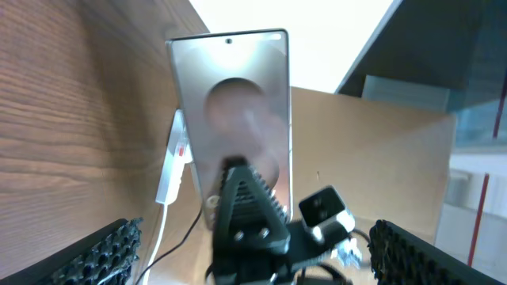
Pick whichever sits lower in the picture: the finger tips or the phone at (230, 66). the finger tips
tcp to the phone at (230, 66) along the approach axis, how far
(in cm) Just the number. 11.2
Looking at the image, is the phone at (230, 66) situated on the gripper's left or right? left
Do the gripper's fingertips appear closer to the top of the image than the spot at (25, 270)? yes
